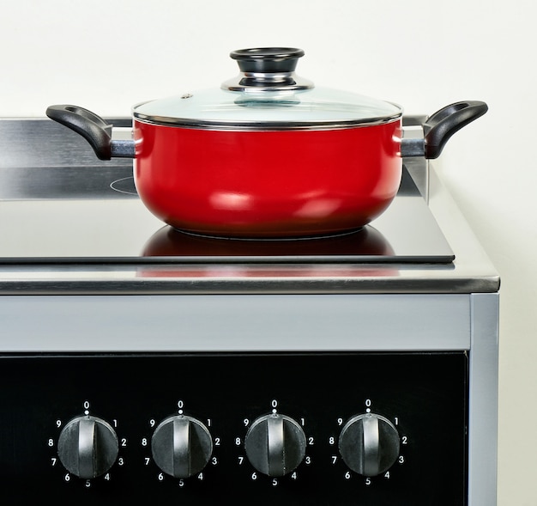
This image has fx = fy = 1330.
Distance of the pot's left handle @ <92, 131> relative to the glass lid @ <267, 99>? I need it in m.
0.141 meters.

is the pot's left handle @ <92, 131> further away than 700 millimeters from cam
Yes.

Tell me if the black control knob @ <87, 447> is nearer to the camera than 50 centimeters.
No.

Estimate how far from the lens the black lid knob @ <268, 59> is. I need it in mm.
1068 millimeters.

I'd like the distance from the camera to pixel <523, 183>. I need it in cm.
138.2 centimeters.

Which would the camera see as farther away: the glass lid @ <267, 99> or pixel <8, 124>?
Pixel <8, 124>.

